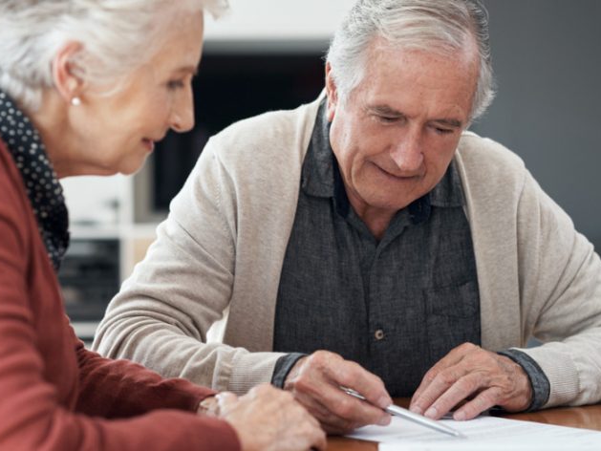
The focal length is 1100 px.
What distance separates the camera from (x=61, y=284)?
4602 millimetres

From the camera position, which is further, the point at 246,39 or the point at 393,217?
the point at 246,39

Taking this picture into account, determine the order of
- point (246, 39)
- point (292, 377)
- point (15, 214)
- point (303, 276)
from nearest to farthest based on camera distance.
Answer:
point (15, 214) < point (292, 377) < point (303, 276) < point (246, 39)

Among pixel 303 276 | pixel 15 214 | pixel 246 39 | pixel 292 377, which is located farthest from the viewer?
pixel 246 39

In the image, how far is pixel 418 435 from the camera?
4.20 feet

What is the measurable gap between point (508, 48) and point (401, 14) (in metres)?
3.44

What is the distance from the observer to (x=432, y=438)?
1260mm

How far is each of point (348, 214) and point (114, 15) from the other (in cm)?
81

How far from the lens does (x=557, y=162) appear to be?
490cm

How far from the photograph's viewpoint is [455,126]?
1.61 m

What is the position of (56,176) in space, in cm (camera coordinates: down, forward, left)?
(-5, 111, 24)

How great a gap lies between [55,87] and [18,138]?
6 centimetres

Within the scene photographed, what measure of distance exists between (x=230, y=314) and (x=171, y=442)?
0.77 m

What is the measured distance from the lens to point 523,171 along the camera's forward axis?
1.82 meters

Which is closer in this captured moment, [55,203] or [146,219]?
[55,203]

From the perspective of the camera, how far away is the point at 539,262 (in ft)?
5.79

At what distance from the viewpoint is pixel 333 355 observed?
1322 millimetres

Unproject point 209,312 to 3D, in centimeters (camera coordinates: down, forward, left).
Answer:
(13, 167, 14)

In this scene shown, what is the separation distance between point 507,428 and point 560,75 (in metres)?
3.79

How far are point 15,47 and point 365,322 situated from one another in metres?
0.86

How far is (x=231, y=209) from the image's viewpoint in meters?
1.71

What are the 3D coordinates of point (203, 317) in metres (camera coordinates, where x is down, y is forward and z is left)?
(0.14, 1.65, 0.15)

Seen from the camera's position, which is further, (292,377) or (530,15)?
(530,15)
